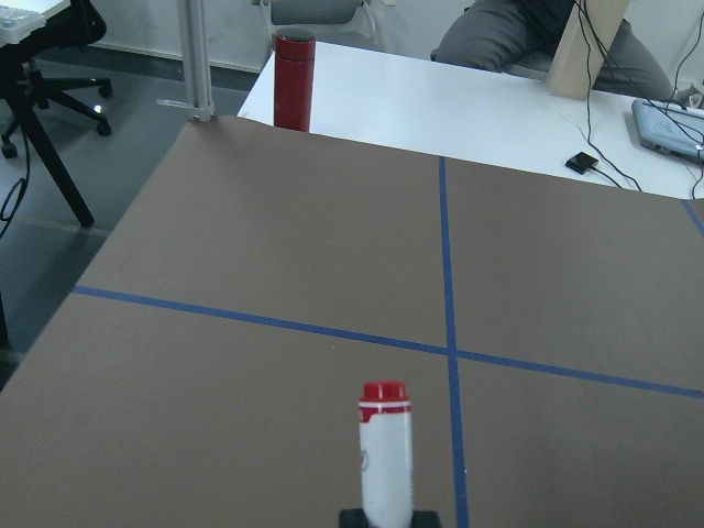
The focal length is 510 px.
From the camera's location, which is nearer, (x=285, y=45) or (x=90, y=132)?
(x=285, y=45)

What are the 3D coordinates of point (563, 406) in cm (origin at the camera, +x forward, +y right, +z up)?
(50.3, 20.9, -13.8)

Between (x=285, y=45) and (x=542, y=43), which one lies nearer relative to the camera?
(x=285, y=45)

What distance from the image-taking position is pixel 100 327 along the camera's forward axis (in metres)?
0.499

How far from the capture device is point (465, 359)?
53.0 centimetres

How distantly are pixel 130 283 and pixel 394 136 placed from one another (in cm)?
66.5

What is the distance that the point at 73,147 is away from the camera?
6.958 feet

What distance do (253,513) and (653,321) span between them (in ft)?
1.638

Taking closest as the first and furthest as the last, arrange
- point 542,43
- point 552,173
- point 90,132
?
point 552,173
point 542,43
point 90,132

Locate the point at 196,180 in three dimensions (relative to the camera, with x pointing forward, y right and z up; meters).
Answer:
(0.685, -0.209, 0.114)

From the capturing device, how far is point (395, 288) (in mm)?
590

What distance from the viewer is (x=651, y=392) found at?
530 mm

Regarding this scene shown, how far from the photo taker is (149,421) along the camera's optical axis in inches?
17.19

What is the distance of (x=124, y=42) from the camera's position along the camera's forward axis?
2558 millimetres

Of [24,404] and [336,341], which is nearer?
[24,404]

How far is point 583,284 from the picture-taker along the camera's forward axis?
2.094ft

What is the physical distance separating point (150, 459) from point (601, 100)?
1.349 meters

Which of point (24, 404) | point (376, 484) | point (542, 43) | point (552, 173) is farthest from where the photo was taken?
point (542, 43)

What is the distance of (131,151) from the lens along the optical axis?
2155mm

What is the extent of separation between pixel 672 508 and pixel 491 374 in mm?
188

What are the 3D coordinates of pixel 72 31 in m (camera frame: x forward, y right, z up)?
(1.987, -1.095, 0.919)

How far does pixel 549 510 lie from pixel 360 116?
86.4 cm

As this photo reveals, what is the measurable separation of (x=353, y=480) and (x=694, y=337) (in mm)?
446
